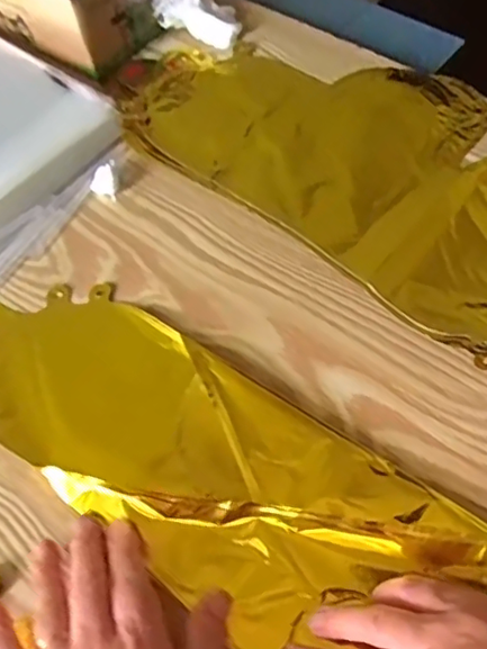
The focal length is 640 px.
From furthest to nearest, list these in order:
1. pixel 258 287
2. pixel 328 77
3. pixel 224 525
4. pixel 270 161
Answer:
pixel 328 77, pixel 270 161, pixel 258 287, pixel 224 525

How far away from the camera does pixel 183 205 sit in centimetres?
50.3

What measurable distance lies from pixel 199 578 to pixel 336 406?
128 mm

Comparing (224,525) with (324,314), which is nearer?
(224,525)

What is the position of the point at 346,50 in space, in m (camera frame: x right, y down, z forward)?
(0.094, -0.242, 0.588)

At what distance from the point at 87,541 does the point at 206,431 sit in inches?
3.53

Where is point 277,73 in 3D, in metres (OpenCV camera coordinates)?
(0.031, -0.213, 0.573)

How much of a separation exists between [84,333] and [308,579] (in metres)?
0.22

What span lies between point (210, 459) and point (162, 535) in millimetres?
51

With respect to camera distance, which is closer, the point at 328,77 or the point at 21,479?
the point at 21,479

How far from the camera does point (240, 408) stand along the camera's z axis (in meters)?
0.39

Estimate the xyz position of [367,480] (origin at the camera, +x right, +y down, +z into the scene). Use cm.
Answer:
(6.9, 8.8, 34.8)

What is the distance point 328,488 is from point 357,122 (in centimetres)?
30.2

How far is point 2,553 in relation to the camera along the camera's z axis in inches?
14.51

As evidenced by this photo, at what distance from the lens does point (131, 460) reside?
0.39 m

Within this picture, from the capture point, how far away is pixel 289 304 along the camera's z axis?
0.44m

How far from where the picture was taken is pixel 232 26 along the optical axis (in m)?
0.60

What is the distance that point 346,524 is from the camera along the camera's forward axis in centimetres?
33.4

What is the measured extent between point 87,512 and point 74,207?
245 millimetres

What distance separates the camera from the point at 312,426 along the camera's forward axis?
37.5cm

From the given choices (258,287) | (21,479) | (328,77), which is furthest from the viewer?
(328,77)

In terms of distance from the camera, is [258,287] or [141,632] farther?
[258,287]

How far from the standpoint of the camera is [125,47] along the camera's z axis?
602mm
